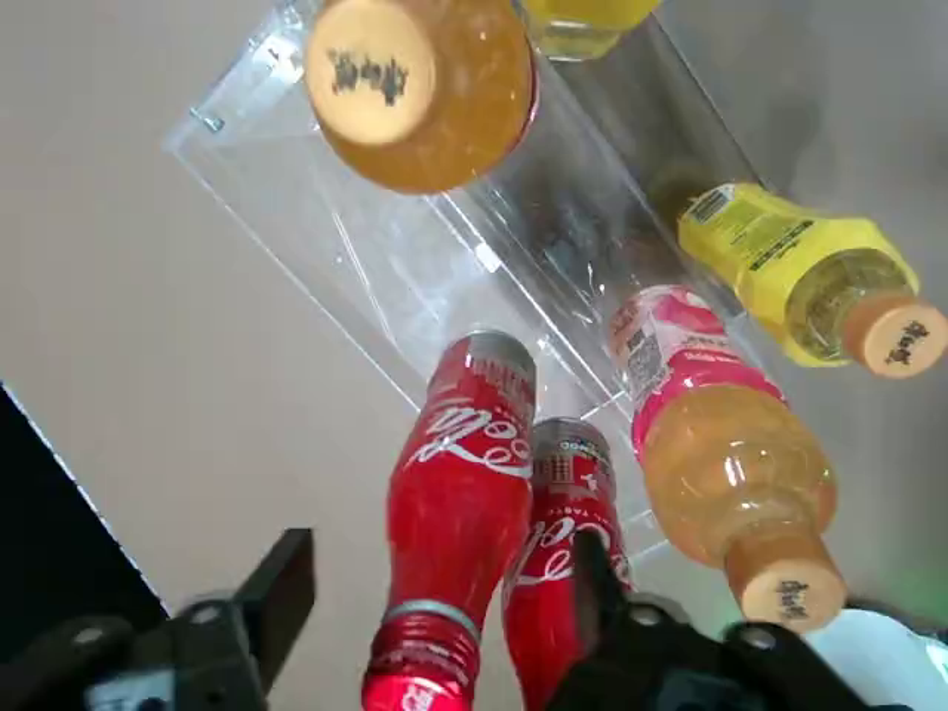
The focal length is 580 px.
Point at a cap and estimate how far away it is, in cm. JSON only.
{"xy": [371, 52], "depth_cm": 11.7}
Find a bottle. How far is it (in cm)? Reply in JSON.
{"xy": [824, 282], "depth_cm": 23.7}
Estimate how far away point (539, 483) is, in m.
0.262
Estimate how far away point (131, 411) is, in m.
0.530
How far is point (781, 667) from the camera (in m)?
0.088
